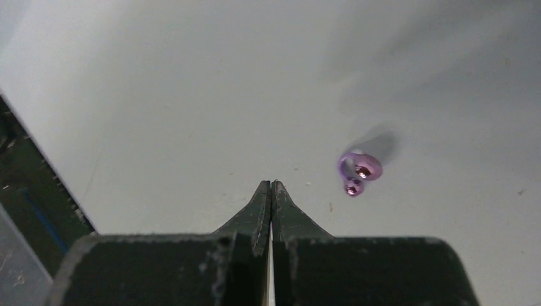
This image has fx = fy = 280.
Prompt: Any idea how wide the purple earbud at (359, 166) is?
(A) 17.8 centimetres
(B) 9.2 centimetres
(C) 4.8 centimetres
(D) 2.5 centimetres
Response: (D)

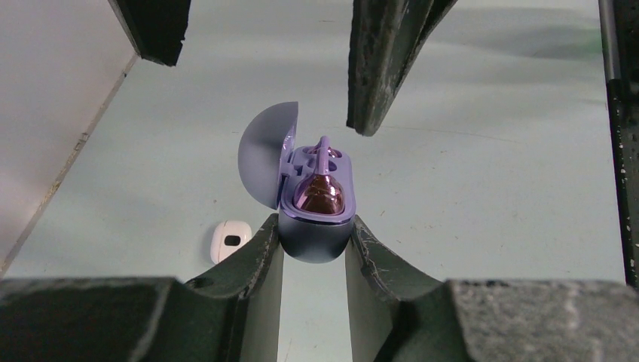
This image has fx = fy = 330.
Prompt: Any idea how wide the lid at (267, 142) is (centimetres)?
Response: 1.8 centimetres

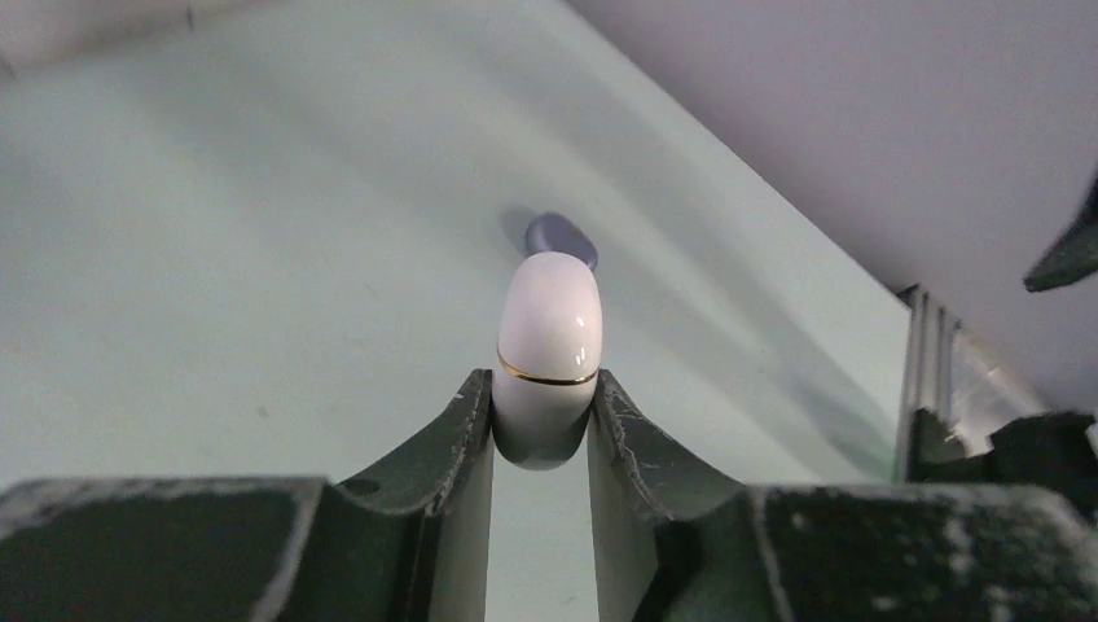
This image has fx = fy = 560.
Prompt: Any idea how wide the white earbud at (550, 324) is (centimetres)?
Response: 2.1 centimetres

